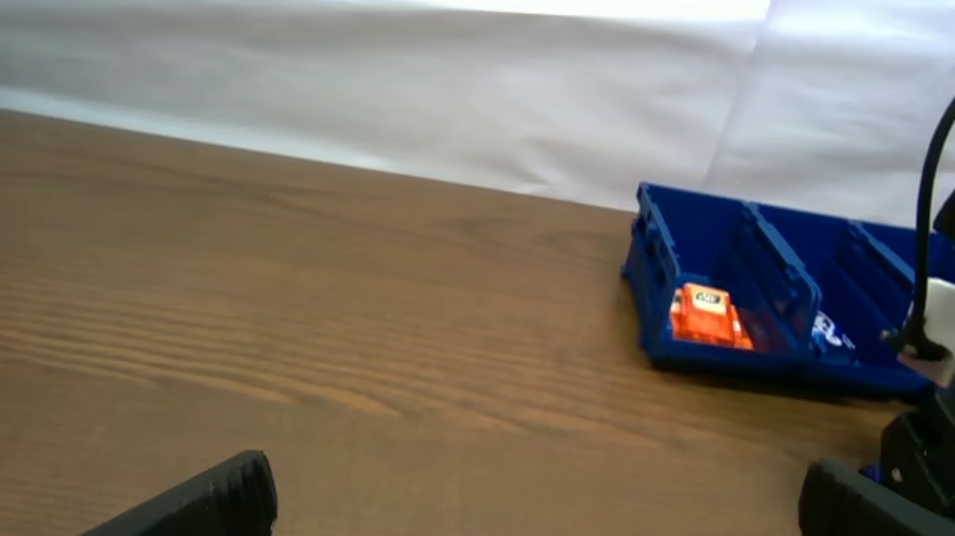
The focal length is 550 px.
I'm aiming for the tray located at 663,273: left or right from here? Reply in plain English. Relative to the end effector, the tray located at 663,273 falls on the right.
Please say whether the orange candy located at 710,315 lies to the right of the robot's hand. Yep
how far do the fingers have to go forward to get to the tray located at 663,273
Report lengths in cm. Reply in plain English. For the fingertips to be even with the tray located at 663,273, the arm must advance 28.0 cm.
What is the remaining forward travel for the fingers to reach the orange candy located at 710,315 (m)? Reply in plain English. The forward distance from the fingertips along the tool axis to the orange candy located at 710,315 is 0.289 m.
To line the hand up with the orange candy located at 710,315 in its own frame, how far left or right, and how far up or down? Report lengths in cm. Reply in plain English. Aligning the claw with the orange candy located at 710,315 in the gripper's frame takes 11.7 cm to the right and 12.3 cm down.
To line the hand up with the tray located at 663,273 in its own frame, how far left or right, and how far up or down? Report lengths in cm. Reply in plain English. The sideways and vertical offset from the gripper's axis to the tray located at 663,273 is 7.7 cm to the right and 8.6 cm down.
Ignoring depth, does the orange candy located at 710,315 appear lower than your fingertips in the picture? Nope.
